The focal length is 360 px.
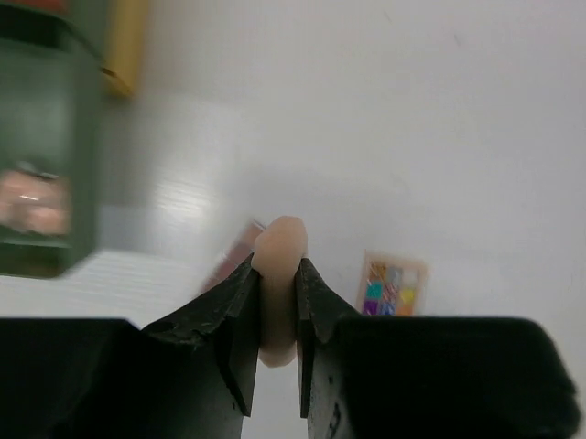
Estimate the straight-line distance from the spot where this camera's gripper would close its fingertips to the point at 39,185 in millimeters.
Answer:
205

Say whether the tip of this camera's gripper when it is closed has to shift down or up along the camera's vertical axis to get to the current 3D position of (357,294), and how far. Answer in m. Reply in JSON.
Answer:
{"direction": "down", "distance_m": 0.058}

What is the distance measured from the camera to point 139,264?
33.5 centimetres

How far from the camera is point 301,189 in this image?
0.36 meters

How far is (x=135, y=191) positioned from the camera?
33.2 cm

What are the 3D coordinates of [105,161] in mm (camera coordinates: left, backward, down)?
(171, -327, -56)

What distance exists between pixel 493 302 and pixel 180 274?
344 mm

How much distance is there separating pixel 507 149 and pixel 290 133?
0.25m

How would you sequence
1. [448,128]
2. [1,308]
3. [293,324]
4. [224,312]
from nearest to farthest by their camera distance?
1. [224,312]
2. [293,324]
3. [1,308]
4. [448,128]

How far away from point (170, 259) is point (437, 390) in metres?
0.34

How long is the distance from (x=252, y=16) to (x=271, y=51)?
1.50 inches

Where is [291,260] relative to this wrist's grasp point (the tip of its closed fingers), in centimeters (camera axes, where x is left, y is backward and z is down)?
(-0.6, 2.5, -0.4)

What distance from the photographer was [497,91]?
0.40m

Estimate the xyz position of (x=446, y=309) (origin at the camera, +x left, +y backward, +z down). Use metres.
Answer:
(-0.170, -0.396, 0.096)

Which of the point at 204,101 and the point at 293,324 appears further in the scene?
the point at 204,101

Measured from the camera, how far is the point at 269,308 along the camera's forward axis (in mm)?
123

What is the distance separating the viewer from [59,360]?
32 mm

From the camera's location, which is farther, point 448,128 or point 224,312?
point 448,128

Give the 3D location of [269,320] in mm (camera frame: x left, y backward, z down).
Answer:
(8, -124, 34)

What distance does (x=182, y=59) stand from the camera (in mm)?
336

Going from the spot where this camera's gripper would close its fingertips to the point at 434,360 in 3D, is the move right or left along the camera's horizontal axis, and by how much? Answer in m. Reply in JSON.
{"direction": "right", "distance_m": 0.019}

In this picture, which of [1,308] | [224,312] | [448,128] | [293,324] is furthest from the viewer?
[448,128]

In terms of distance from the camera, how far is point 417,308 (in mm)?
386

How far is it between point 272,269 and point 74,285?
284 mm

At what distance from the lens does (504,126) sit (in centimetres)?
40.2

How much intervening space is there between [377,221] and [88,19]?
0.961ft

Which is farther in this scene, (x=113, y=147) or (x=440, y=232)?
(x=440, y=232)
